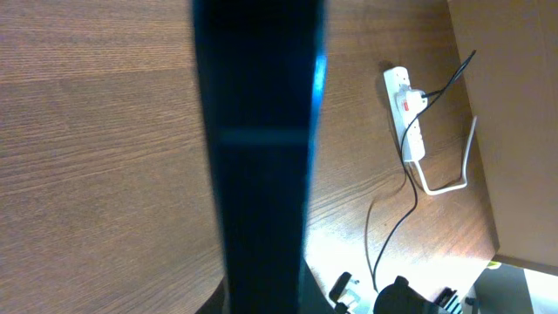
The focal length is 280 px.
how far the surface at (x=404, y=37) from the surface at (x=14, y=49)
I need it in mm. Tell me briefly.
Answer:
Around 724 mm, point to point.
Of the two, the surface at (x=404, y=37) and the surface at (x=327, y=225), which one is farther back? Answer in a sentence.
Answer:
The surface at (x=404, y=37) sits farther back.
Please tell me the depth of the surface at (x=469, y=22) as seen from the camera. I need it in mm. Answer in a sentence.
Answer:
It's roughly 829 mm from the lens.
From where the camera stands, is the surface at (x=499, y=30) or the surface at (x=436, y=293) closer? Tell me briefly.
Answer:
the surface at (x=436, y=293)
